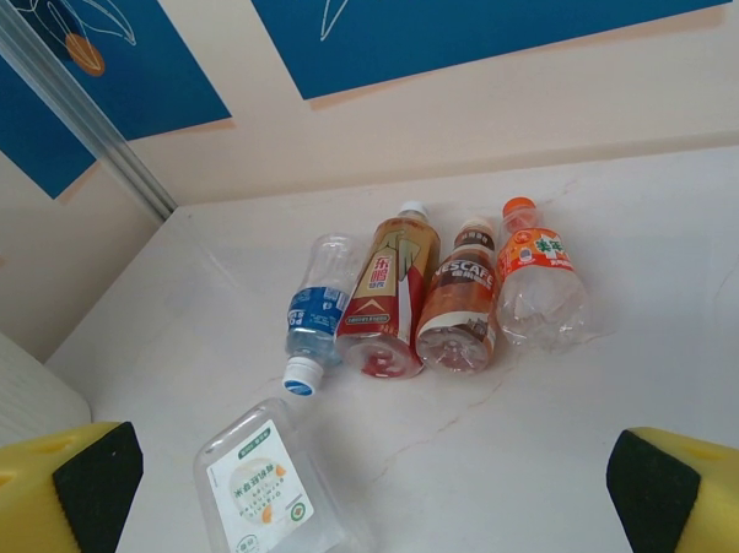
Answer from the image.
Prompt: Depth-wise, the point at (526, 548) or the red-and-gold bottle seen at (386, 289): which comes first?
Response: The point at (526, 548) sits closer.

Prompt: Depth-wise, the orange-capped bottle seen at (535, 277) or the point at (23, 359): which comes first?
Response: The orange-capped bottle seen at (535, 277) sits closer.

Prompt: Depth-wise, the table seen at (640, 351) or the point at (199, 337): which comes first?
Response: The table seen at (640, 351) sits closer.

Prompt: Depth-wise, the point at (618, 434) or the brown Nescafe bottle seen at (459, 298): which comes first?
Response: The point at (618, 434) sits closer.

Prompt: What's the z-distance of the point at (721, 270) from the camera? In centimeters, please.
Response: Maybe 35.4 cm.

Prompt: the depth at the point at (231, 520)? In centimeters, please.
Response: 31.6 cm.

